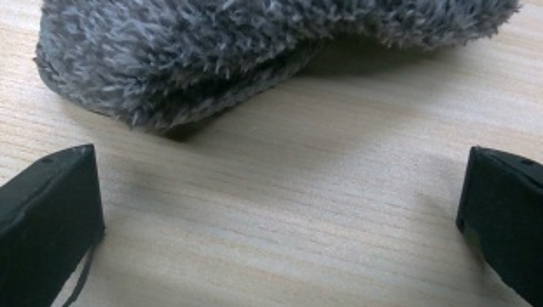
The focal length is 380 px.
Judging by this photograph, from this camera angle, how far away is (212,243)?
9.7 cm

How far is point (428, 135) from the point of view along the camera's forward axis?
0.374 feet

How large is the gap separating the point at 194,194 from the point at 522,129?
9.8 centimetres

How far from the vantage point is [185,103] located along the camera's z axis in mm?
95

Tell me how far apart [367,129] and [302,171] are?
24 mm

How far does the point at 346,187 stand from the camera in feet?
0.347

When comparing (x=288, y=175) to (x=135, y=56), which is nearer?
(x=135, y=56)

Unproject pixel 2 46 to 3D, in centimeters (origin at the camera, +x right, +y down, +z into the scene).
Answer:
(-8.9, -3.5, 11.7)

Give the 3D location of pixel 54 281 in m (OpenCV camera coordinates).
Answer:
(-0.039, 0.023, 0.067)

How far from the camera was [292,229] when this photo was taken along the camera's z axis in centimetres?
10.0

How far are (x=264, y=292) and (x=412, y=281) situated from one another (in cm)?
3.7

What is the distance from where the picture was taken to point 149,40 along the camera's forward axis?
3.02 inches

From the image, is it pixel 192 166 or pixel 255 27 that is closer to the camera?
pixel 255 27

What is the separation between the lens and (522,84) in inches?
4.85

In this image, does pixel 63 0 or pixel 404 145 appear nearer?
pixel 63 0

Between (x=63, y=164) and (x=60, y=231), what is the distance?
0.012 m

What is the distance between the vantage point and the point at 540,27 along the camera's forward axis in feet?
0.439
